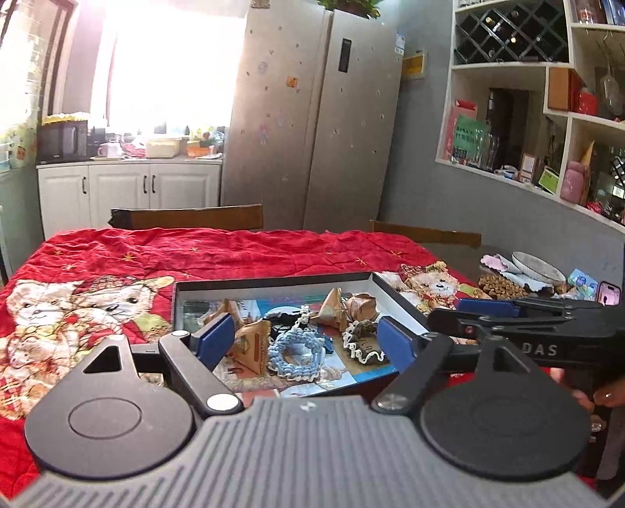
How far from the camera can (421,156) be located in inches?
56.66

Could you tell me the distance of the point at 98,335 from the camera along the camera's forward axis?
0.921 feet

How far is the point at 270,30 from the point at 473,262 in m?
1.372

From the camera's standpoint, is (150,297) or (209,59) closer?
(150,297)

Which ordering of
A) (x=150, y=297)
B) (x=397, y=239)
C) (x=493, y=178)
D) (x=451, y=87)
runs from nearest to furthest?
(x=150, y=297)
(x=397, y=239)
(x=493, y=178)
(x=451, y=87)

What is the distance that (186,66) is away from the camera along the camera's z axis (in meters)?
1.738

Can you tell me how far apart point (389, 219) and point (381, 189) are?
18.4 cm

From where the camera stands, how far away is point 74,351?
0.248 metres

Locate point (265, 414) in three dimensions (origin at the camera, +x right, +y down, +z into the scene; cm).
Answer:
(-1.0, 3.6, 5.5)

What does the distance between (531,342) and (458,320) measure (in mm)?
67

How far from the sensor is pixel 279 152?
1427 millimetres

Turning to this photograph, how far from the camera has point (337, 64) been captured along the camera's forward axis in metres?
1.313

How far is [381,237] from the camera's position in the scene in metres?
0.764

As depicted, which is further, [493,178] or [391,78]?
[391,78]

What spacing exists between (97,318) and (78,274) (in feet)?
0.467

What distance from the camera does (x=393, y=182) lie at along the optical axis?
167.1 cm

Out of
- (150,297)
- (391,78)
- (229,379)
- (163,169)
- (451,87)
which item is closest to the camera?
(229,379)

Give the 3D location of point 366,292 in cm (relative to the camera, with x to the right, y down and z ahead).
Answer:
(9.8, 7.5, 49.0)

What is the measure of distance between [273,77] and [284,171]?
0.498m

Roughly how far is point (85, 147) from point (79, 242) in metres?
1.442

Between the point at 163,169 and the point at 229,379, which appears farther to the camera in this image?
the point at 163,169

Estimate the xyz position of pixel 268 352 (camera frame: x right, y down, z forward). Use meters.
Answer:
(-0.044, 0.114, 0.305)

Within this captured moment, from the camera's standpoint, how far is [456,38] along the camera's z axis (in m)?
1.063
